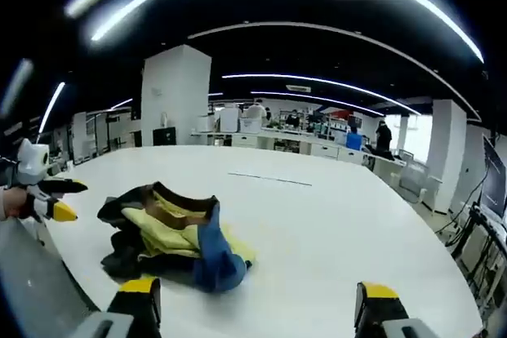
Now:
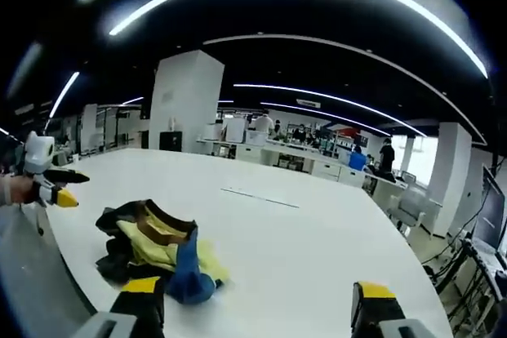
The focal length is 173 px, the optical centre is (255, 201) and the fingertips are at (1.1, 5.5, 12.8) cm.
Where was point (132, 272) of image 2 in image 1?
[144, 265]
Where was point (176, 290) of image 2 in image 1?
[204, 276]
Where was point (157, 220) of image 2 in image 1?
[168, 204]
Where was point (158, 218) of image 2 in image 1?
[169, 201]
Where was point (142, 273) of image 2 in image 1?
[156, 266]
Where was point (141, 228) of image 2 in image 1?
[151, 213]
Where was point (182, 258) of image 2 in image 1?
[205, 239]
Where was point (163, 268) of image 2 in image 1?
[182, 255]
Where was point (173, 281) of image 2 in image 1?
[199, 266]
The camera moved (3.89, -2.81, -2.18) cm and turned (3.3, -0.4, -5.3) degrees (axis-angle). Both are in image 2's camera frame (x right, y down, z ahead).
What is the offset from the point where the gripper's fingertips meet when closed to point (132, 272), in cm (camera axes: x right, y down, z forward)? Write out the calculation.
Same point in image 1: (144, 265)
Lens distortion: too large to triangulate
Depth by eye ≈ 21.4 cm
Right of the camera ≈ -20.3 cm
Down from the camera ≈ 11.6 cm
Offset = (right, down, depth) − fingertips = (-20.3, 11.6, 21.4) − (1.1, 5.5, 12.8) = (-21.4, 6.1, 8.6) cm
Is that point where the fingertips would close? no
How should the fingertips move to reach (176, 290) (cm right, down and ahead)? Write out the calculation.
Same point in image 1: (204, 276)
Lens distortion: too large to triangulate
Depth by eye ≈ 17.1 cm
Right of the camera ≈ -9.4 cm
Down from the camera ≈ 10.5 cm
Offset = (right, down, depth) − fingertips = (-9.4, 10.5, 17.1) − (1.1, 5.5, 12.8) = (-10.5, 5.0, 4.3) cm
Is that point where the fingertips would close? no
